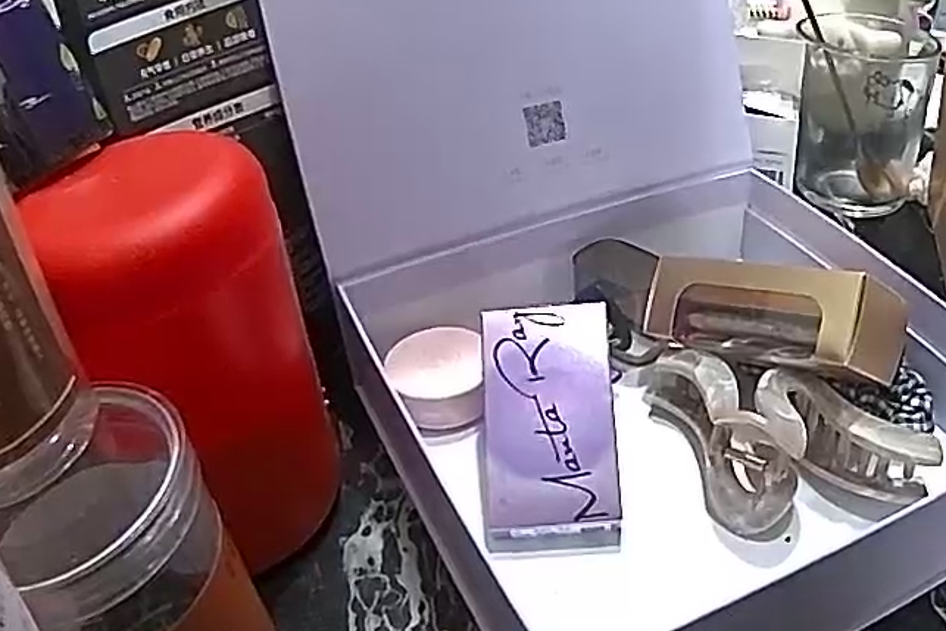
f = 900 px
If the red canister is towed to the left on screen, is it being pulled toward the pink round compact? no
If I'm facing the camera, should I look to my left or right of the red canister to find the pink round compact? left
